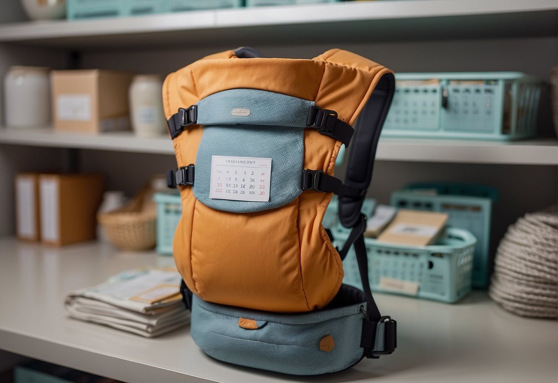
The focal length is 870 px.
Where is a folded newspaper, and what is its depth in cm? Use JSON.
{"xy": [133, 302], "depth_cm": 148.1}
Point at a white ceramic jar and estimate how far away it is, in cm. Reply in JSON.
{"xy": [146, 105], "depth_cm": 185.3}
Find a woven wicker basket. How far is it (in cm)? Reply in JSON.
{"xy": [132, 223], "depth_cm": 188.8}
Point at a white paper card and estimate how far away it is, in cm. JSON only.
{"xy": [49, 210], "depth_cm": 198.6}
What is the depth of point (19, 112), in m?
1.988
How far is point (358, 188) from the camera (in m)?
1.464
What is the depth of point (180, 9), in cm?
176.2
